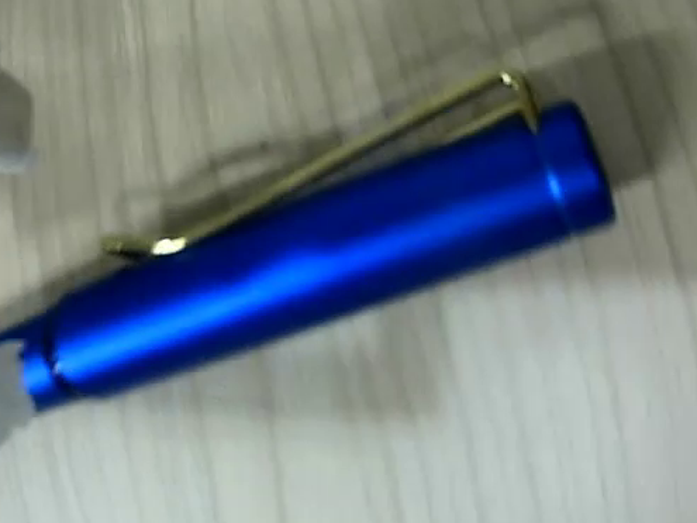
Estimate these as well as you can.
The actual distance between the point at (259, 52) and the blue pen at pixel (311, 260) is close to 3 cm.
The segment joining the point at (532, 2) and the point at (88, 188) has a length of 6 cm.
Measured from the camera, the blue pen at pixel (311, 260) is 8 cm away.
Measured point to point, the point at (10, 223) and the point at (473, 120) are 7 cm apart.
The distance between the lens and the point at (88, 188) is 11 cm.
